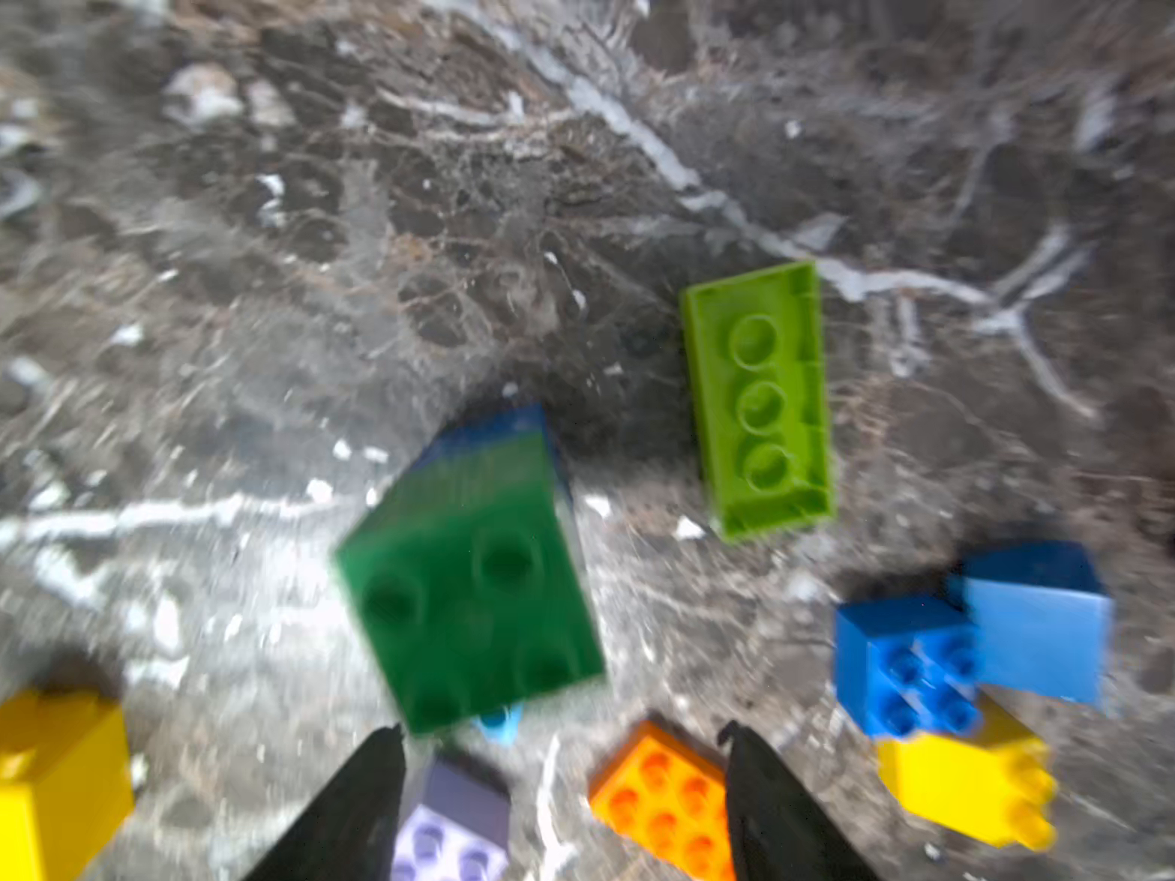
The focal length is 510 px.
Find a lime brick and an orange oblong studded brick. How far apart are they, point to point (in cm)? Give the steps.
Lime brick: at (753, 316), depth ≈ 12.9 cm
Orange oblong studded brick: at (658, 792), depth ≈ 16.2 cm
Offset in the image plane ≈ 13.5 cm
Depth offset = 16.2 - 12.9 = 3.3 cm
Straight-line distance = √(offset in the image plane² + depth offset²) = √(13.5² + 3.3²) = 13.9 cm
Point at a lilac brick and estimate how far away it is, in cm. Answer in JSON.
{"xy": [448, 864], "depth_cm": 15.3}
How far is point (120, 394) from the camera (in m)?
0.14
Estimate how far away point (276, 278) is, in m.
0.13
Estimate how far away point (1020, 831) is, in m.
0.14
